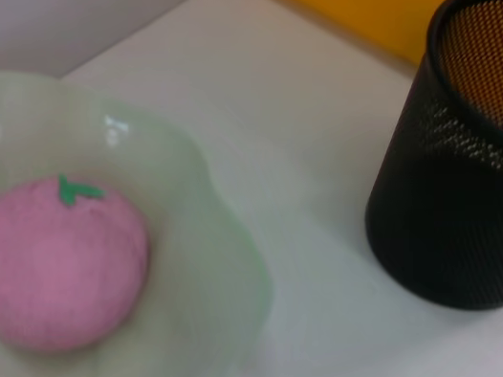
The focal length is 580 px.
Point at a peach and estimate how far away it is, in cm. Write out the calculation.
Position in the image: (54, 261)
Edge pixels: (55, 176), (55, 352)
Size in the image = 352 − 176 = 176 px
True size ≈ 6.2 cm
Depth = focal length × true size / size in the image = 580 × 6.2 / 176 = 20.4 cm
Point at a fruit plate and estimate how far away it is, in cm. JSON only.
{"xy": [118, 130], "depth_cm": 23.7}
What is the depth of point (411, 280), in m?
0.244
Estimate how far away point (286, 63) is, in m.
0.326
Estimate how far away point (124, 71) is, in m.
0.319
